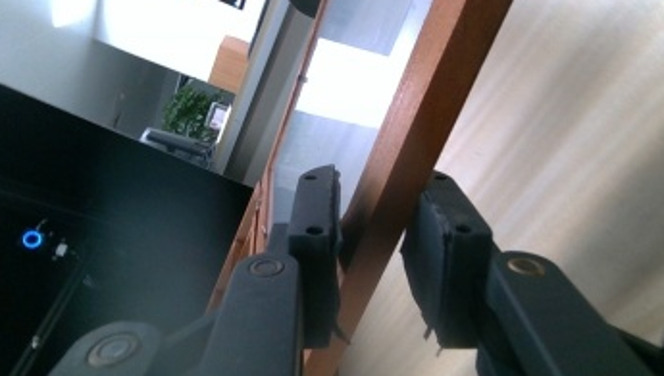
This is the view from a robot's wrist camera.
The picture puts the point at (x=16, y=230) at a depth of 5.0 feet.
The point at (x=385, y=324) lies at a distance from the point at (x=476, y=234) of about 0.4 feet.
Relative to the camera, the point at (x=385, y=324) sits at a depth of 0.6 feet.
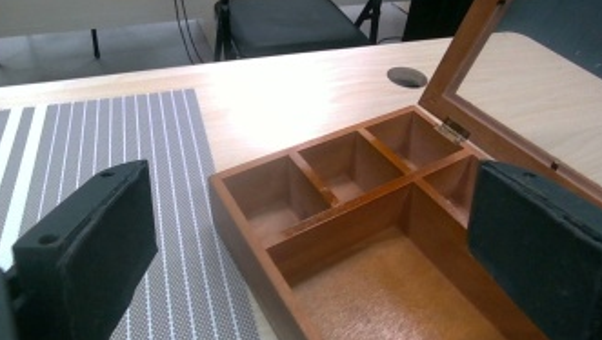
The picture puts the point at (x=397, y=190) at a depth of 0.9 feet.
The point at (x=397, y=190) lies at a distance from the point at (x=162, y=131) of about 0.7 feet.
Relative to the camera, the point at (x=162, y=131) sits at a depth of 1.2 feet.
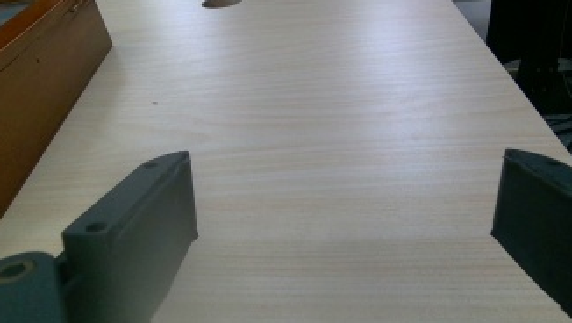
The picture puts the point at (x=339, y=209) at a depth of 0.6 feet.
The point at (x=328, y=309) lies at a distance from the point at (x=529, y=127) of about 0.5 feet.
Relative to the camera, the point at (x=209, y=18) sits at a depth of 1.3 feet.
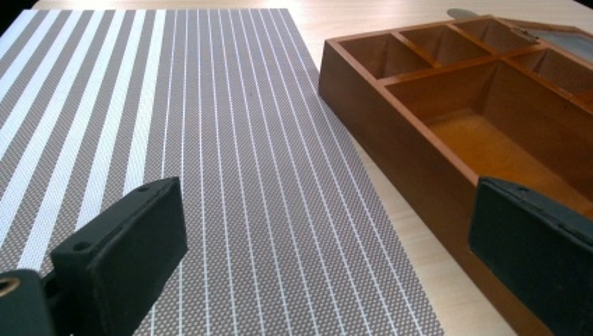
The picture puts the point at (x=137, y=174) at a depth of 0.7 feet.
The point at (x=178, y=315) lies at a distance from the point at (x=242, y=81) of about 0.7 feet.
Relative to the camera, the point at (x=505, y=44) sits at a depth of 0.9 feet.
